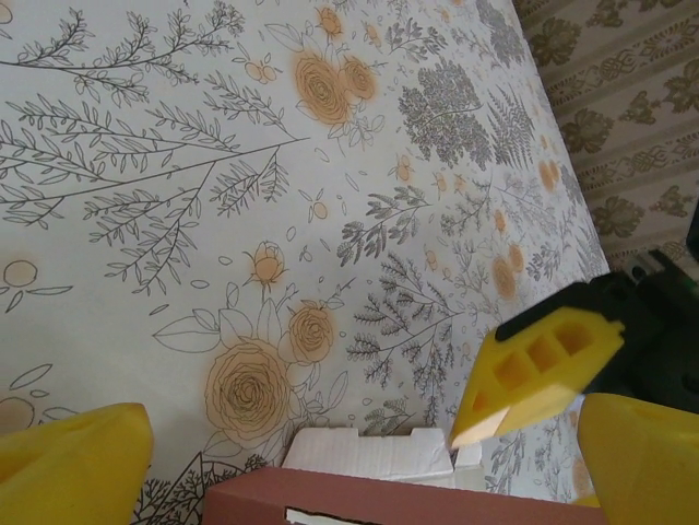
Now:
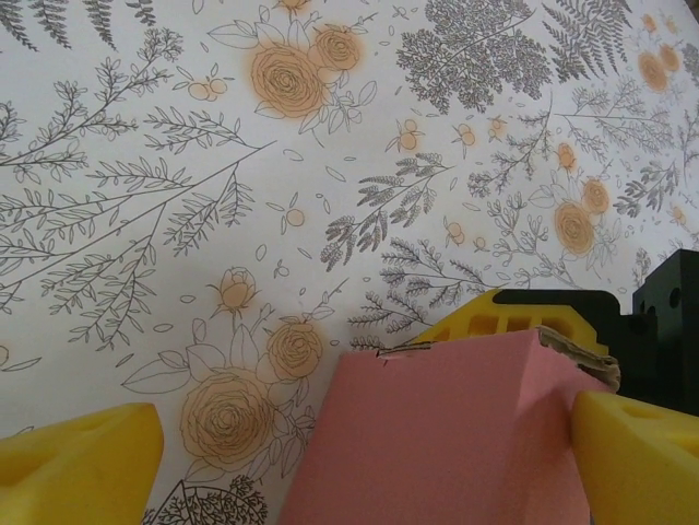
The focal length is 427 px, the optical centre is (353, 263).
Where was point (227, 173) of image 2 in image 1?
[270, 152]
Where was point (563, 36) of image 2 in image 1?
[498, 130]
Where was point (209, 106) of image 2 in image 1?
[260, 87]
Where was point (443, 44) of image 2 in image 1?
[428, 105]
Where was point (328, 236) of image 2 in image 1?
[343, 235]
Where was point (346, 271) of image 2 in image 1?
[355, 270]
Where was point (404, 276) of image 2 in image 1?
[396, 286]
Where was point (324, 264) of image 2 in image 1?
[339, 259]
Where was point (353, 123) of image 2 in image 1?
[366, 144]
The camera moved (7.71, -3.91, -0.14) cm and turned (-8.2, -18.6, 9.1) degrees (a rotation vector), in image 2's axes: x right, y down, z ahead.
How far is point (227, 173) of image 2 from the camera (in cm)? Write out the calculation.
In image 1: (270, 152)
Lens distortion: small
Without the rotation = (270, 152) rotated by (8.2, 18.6, -9.1) degrees = (387, 90)
Shift in x = 387 - 227 = 160 px
Pixels from centre = 387 - 353 = 34 px
Depth = (focal length * move right - pixels from centre * move ahead) / shift = (427 * 7.71 - 34 * (-0.14)) / 160 = (3292.17 - (-4.76)) / 160 = 3296.93 / 160 = 20.6 cm
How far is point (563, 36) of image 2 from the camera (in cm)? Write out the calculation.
In image 1: (498, 130)
Lens distortion: small
Without the rotation = (498, 130) rotated by (8.2, 18.6, -9.1) degrees = (659, -15)
Shift in x = 659 - 563 = 96 px
Pixels from centre = 659 - 353 = 306 px
Depth = (focal length * move right - pixels from centre * move ahead) / shift = (427 * 7.71 - 306 * (-0.14)) / 96 = (3292.17 - (-42.84)) / 96 = 3335.01 / 96 = 34.7 cm
